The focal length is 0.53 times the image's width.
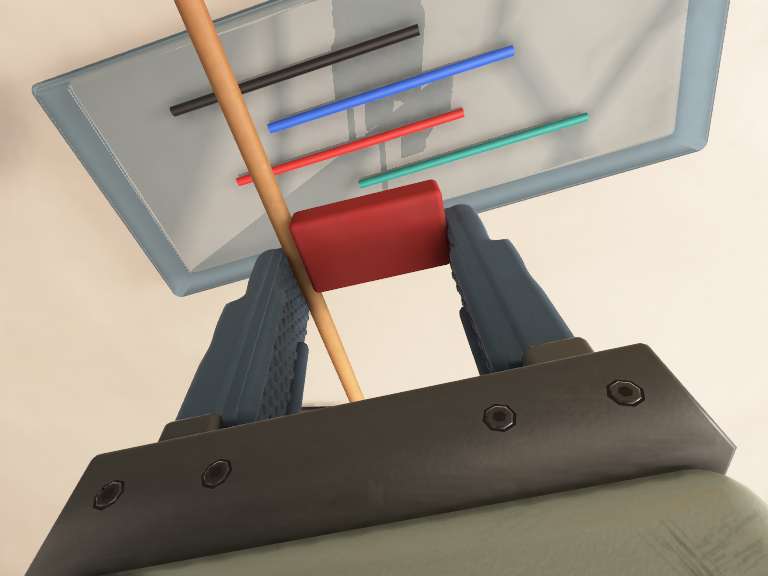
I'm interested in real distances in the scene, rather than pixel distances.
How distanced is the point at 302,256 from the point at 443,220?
0.157 feet

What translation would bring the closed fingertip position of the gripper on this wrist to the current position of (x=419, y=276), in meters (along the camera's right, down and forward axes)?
(0.038, -0.001, 0.242)

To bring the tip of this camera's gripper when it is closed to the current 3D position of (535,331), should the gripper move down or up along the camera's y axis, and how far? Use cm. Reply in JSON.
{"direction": "down", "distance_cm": 1.9}

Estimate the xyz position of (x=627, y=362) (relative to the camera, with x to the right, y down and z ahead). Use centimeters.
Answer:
(3.7, 1.1, 6.2)

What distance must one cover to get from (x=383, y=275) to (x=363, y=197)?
0.027 m

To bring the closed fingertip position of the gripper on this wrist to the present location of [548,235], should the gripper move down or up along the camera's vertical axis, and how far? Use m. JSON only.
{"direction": "up", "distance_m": 0.038}

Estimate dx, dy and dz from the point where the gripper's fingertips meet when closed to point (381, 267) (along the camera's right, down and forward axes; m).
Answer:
(0.004, 0.003, -0.011)

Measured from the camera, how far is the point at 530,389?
63 mm

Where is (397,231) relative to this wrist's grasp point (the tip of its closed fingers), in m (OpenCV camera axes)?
(0.009, -0.008, -0.019)

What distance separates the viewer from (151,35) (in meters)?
0.276

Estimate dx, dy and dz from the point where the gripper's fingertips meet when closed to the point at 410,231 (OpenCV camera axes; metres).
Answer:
(0.013, -0.008, -0.018)

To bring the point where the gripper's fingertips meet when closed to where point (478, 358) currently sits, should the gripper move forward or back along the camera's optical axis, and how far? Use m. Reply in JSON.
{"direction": "back", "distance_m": 0.039}

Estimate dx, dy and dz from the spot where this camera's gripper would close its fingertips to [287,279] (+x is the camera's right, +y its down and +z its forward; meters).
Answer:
(-0.028, 0.007, -0.013)

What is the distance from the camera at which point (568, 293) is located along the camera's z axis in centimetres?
41.7

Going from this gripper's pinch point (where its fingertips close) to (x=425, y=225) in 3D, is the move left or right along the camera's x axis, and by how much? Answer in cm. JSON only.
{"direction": "right", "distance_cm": 1.8}

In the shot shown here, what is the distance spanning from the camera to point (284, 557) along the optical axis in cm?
5.1

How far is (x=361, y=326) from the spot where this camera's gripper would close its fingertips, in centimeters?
27.7

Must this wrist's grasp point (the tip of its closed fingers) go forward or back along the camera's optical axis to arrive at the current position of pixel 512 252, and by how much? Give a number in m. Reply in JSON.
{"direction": "back", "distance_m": 0.043}

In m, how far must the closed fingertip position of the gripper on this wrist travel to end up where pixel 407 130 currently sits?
0.190
